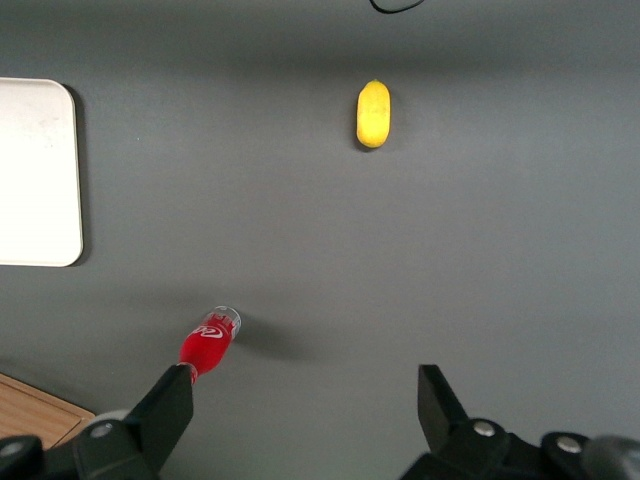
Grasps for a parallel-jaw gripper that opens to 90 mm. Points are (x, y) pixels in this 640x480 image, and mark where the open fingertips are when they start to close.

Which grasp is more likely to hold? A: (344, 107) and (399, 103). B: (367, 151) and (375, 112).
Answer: A

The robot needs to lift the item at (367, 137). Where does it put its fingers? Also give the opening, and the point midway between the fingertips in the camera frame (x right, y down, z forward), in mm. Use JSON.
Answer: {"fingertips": [[349, 115], [394, 115]], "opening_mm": 62, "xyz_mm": [66, -175, 539]}

